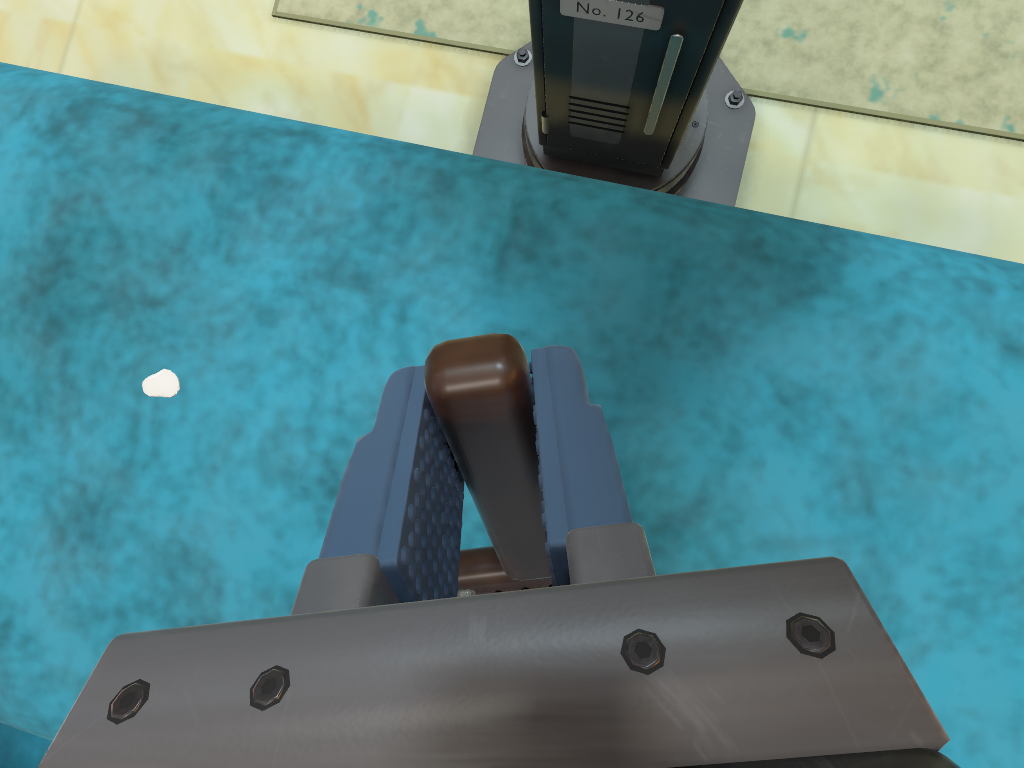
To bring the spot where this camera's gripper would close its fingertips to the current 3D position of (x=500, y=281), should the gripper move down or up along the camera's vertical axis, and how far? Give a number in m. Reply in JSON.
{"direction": "up", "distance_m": 0.064}

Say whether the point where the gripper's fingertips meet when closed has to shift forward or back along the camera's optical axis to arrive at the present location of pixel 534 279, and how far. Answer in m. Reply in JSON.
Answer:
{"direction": "forward", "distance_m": 0.154}

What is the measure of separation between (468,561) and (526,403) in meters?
0.099

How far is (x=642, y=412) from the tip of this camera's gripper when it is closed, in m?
0.159

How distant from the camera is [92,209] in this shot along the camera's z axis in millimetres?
311

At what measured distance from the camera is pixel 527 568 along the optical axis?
17.1 cm

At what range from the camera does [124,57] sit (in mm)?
862

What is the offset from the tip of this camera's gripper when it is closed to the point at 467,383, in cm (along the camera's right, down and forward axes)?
(-0.4, -0.8, -2.8)

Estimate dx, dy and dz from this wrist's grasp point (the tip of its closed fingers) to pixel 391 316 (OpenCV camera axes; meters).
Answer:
(-0.063, -0.045, 0.158)

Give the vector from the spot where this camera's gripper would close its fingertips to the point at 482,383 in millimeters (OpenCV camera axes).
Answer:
(-1, -8, -28)

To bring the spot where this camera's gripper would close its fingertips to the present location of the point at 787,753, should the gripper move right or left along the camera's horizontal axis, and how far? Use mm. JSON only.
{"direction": "right", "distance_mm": 30}

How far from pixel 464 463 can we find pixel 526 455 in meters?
0.015

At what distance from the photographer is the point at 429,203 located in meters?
0.296

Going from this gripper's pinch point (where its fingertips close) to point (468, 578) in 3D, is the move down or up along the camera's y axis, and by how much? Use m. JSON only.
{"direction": "down", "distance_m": 0.061}

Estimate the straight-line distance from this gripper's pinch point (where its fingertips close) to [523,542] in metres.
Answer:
0.047

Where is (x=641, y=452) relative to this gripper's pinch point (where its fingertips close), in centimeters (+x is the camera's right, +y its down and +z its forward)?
(7.2, 2.8, 14.0)

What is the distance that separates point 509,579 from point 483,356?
0.361 ft

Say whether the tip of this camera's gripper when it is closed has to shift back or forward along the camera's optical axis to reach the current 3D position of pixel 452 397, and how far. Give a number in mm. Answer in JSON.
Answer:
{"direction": "back", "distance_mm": 27}

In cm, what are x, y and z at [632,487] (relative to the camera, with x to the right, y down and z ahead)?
(6.2, 5.4, 27.0)

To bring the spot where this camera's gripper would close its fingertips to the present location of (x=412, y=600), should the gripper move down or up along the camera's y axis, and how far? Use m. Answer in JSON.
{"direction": "down", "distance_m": 0.028}
